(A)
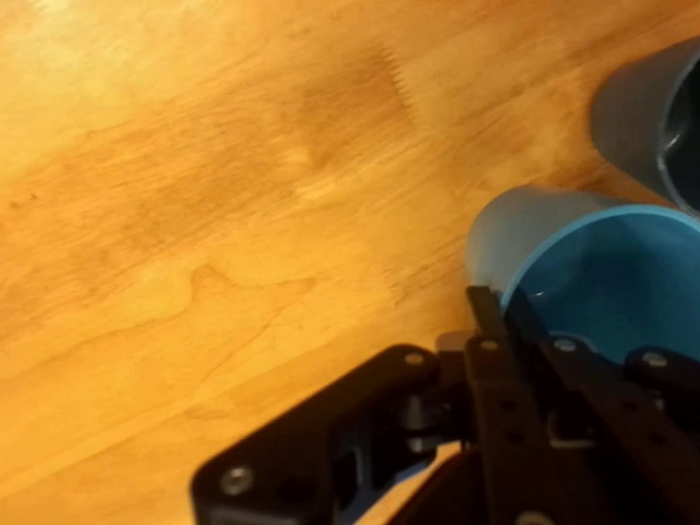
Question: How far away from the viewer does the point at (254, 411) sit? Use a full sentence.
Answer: The camera's distance to the point at (254, 411) comes out to 321 mm.

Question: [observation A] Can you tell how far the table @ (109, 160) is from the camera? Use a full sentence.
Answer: From where the picture was taken, the table @ (109, 160) is about 274 mm away.

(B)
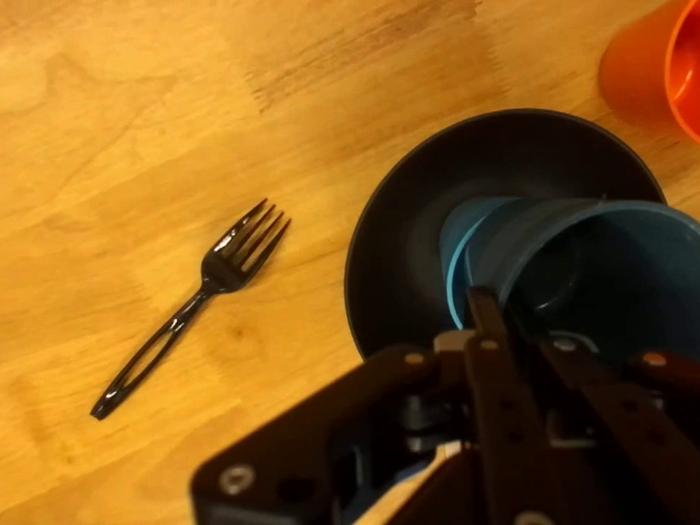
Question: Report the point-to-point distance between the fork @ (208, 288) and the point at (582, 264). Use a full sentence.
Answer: The real-world distance between the fork @ (208, 288) and the point at (582, 264) is approximately 207 mm.

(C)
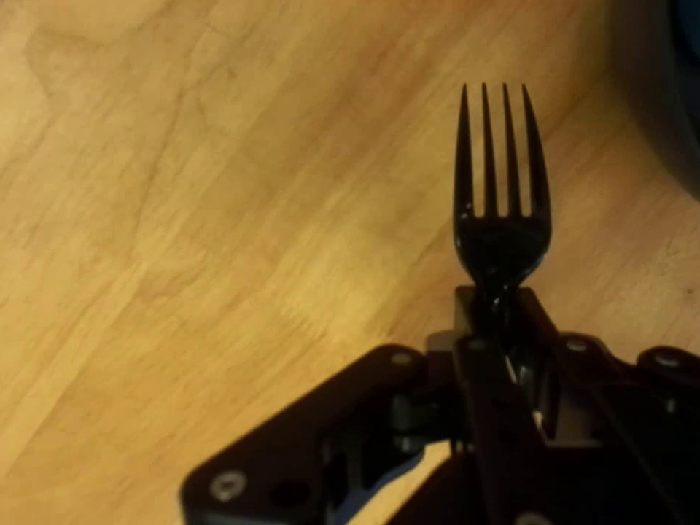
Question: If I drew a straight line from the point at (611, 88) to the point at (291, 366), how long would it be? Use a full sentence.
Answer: The Euclidean distance from the point at (611, 88) to the point at (291, 366) measures 161 mm.

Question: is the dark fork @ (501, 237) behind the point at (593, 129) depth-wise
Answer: no

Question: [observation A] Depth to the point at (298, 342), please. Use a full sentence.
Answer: The estimated depth of the point at (298, 342) from the camera is 308 mm.

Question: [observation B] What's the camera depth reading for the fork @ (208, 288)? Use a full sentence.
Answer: The picture puts the fork @ (208, 288) at a depth of 322 mm.

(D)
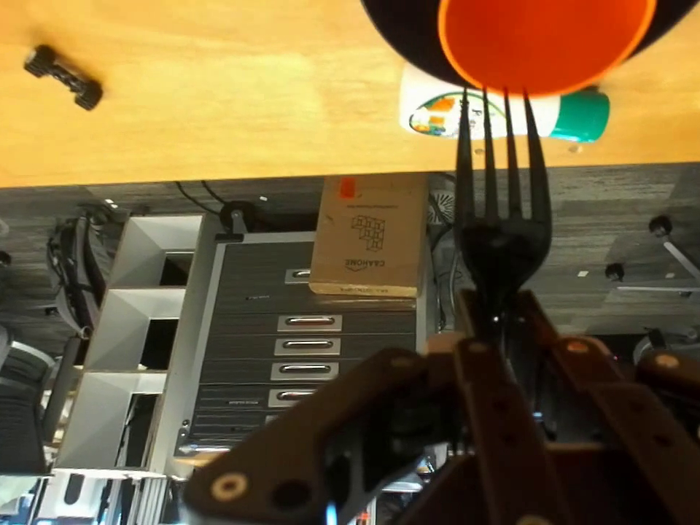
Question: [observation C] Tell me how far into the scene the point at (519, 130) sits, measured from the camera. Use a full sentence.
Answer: From the lens, the point at (519, 130) is about 187 mm away.

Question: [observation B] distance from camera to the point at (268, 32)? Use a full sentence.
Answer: From where the picture was taken, the point at (268, 32) is about 293 mm away.

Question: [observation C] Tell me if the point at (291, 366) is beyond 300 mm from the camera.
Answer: no

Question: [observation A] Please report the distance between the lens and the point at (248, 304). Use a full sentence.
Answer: The range from the camera to the point at (248, 304) is 300 mm.

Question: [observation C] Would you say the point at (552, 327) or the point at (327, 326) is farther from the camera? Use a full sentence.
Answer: As for the point at (552, 327) and the point at (327, 326), the farther away is the point at (327, 326).

